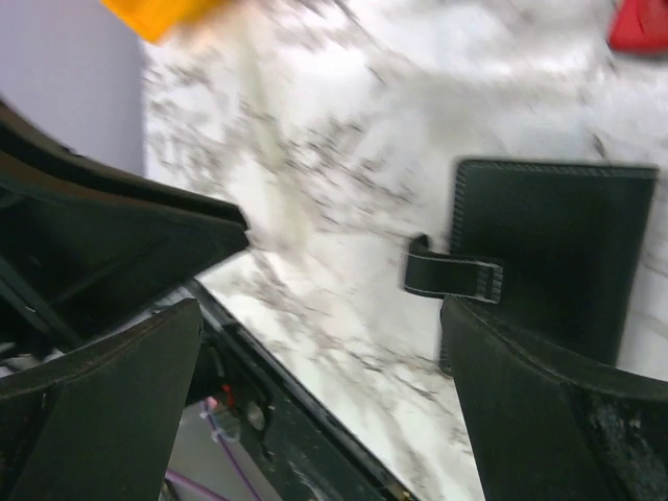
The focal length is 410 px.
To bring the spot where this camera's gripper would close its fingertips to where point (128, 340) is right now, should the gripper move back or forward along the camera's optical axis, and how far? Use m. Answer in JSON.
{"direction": "back", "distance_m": 0.047}

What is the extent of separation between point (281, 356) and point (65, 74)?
438mm

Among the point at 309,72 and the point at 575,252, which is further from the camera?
the point at 309,72

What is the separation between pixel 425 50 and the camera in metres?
0.21

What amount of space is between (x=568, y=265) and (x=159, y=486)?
15.8 cm

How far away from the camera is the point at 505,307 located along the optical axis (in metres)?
0.17

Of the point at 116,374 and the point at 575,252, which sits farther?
the point at 575,252

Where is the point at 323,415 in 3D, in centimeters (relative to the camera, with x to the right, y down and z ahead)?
(-1.2, 14.1, 35.4)

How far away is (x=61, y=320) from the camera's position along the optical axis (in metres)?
0.16

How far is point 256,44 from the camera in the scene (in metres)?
0.32

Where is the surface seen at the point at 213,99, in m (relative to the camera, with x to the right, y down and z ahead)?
(-0.117, -0.146, 0.388)

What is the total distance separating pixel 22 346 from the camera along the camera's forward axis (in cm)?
15.4

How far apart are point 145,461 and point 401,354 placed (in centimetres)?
18.5

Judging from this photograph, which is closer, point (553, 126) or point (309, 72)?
point (553, 126)

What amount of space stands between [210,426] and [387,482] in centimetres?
31.4

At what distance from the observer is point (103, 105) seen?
538mm

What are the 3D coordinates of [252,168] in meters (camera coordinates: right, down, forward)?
(-0.074, -0.074, 0.359)

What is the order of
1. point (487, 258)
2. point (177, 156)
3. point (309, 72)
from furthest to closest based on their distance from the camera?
point (177, 156) > point (309, 72) > point (487, 258)

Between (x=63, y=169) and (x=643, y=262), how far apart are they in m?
0.23

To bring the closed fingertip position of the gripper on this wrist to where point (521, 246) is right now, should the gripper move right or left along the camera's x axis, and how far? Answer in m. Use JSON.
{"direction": "right", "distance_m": 0.081}

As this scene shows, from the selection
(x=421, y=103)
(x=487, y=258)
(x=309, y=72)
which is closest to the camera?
(x=487, y=258)

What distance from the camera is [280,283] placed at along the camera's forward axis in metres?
0.36

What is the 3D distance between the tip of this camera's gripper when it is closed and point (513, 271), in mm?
82

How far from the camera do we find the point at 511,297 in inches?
6.82

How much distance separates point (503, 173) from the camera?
166 mm

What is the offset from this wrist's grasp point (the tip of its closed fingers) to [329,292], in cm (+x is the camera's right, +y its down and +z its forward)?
(0.0, 1.0, 16.0)
